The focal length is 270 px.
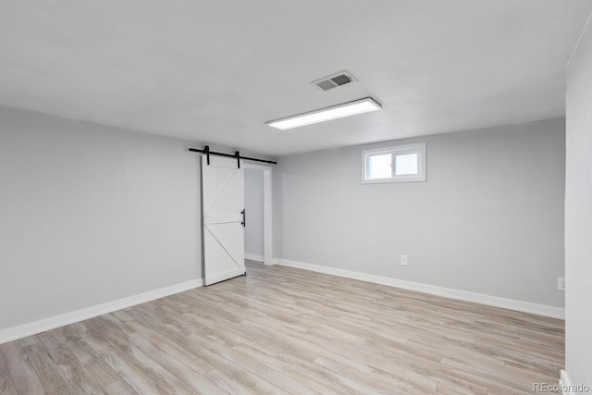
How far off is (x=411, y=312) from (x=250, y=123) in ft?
10.0

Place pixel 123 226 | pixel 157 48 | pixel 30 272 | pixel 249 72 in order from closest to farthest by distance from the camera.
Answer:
pixel 157 48, pixel 249 72, pixel 30 272, pixel 123 226

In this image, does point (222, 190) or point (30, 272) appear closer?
point (30, 272)

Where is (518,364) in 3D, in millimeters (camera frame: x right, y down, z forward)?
(1843, 1387, 2244)

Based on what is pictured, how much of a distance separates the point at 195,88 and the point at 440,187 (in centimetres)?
346

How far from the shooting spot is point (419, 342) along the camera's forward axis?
8.59 ft

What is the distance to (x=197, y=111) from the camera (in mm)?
2908

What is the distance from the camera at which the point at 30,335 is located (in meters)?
2.79

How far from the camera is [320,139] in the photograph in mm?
4199

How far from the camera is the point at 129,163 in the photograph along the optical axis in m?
3.62

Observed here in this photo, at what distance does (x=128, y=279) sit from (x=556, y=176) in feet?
17.8

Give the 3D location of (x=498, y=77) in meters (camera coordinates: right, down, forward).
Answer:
(1.56, -0.93, 2.09)

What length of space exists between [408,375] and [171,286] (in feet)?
10.9

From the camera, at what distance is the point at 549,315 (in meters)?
3.17

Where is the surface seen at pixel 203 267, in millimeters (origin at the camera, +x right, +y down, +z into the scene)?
(-1528, 1156, 4453)

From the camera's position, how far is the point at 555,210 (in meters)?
3.17

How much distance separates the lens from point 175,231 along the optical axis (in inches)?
161

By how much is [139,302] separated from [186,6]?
368cm

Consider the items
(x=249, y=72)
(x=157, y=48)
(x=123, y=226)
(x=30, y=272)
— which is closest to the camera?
(x=157, y=48)

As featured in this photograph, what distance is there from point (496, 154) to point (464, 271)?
5.31ft

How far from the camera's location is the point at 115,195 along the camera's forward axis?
348 centimetres

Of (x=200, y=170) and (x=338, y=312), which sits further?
(x=200, y=170)

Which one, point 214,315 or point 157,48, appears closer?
point 157,48
